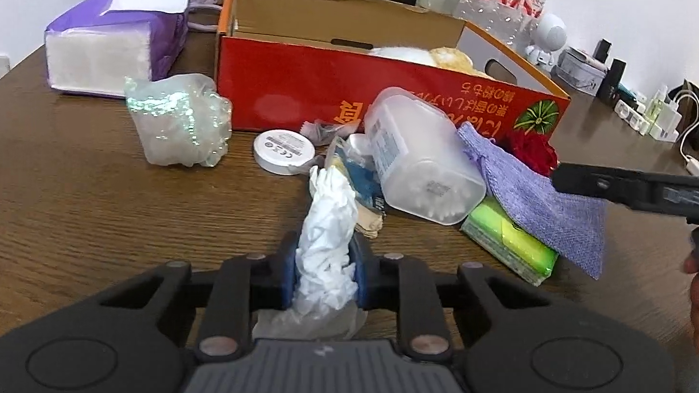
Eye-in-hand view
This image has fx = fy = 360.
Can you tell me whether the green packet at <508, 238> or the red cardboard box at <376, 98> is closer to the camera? the green packet
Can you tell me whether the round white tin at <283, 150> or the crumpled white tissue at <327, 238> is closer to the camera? the crumpled white tissue
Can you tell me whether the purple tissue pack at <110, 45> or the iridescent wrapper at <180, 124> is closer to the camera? the iridescent wrapper
